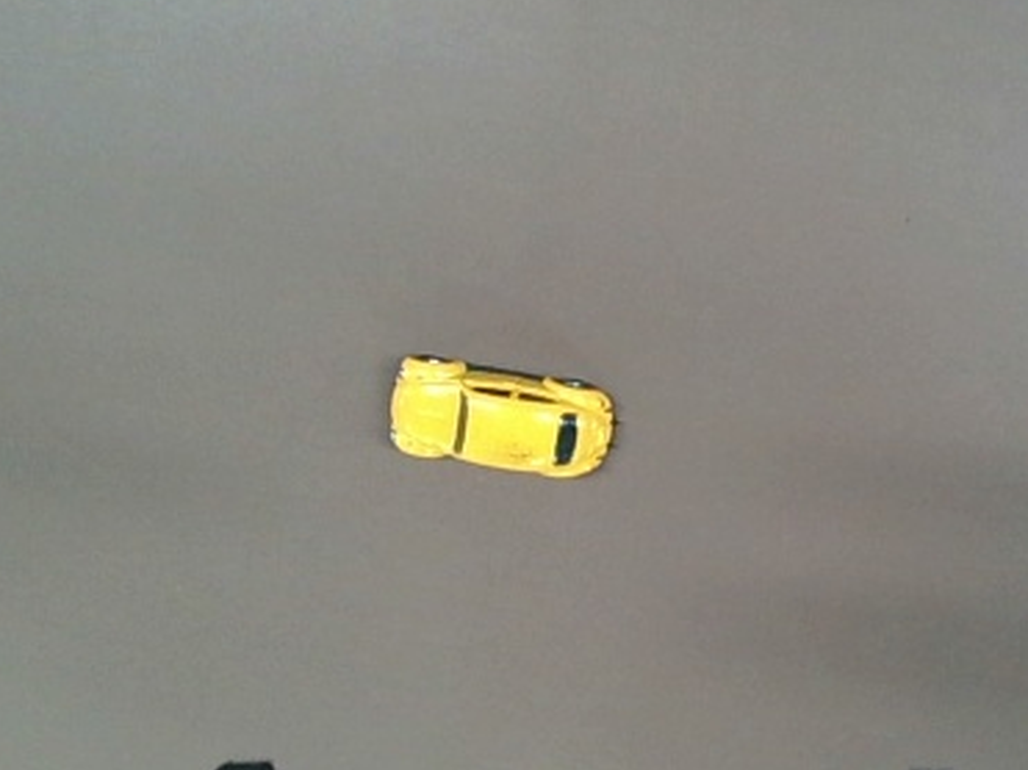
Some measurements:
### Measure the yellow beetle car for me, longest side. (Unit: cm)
10.6 centimeters

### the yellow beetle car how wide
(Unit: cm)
4.5 centimeters

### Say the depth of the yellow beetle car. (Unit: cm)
49.7 centimeters

